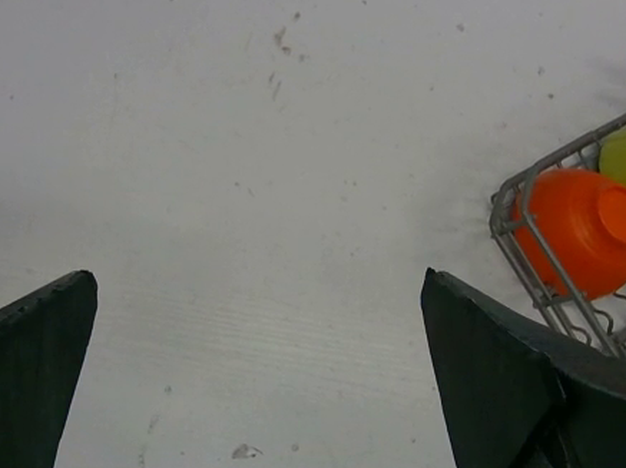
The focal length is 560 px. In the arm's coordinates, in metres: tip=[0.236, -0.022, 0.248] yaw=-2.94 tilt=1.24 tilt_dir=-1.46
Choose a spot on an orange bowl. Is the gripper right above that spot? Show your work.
Orange bowl: at (583, 231)
Going straight down, the gripper lands at: (178, 391)
Gap right in the picture ≈ 0.286 m
Gap up in the picture ≈ 0.113 m
Picture right, in the arm's axes = (cos(yaw), sin(yaw)) = (cos(-2.94), sin(-2.94)) = (-0.980, -0.200)
Picture up, in the arm's axes = (-sin(yaw), cos(yaw)) = (0.200, -0.980)
Move = gap right × picture right + gap up × picture up = 0.286 × (-0.980, -0.200) + 0.113 × (0.200, -0.980) = (-0.258, -0.168) m
Target = tip + move = (0.236, -0.022) + (-0.258, -0.168) = (-0.022, -0.190) m
Length of the move = √((-0.258)² + (-0.168)²) = 0.308 m
Lined up (within 0.02 m)? 0.308 ≥ 0.02, so no
